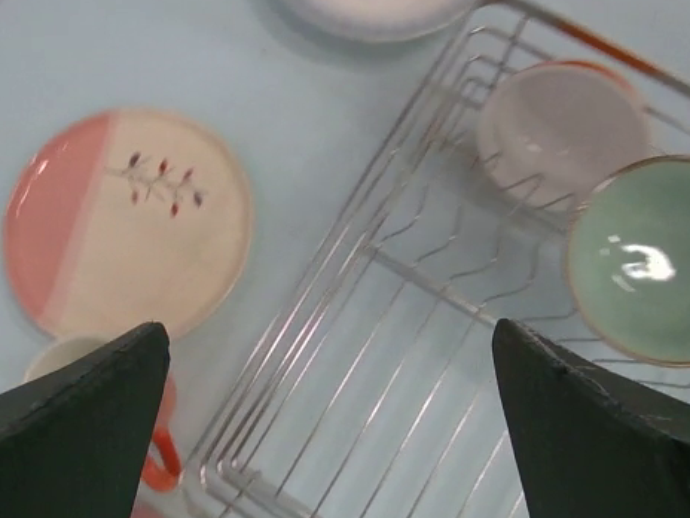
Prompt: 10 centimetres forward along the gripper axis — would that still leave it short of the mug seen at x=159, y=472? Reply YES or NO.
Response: NO

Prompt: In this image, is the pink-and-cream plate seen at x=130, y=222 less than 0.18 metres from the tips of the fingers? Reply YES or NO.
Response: NO

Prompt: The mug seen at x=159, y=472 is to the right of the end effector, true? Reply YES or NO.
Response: NO

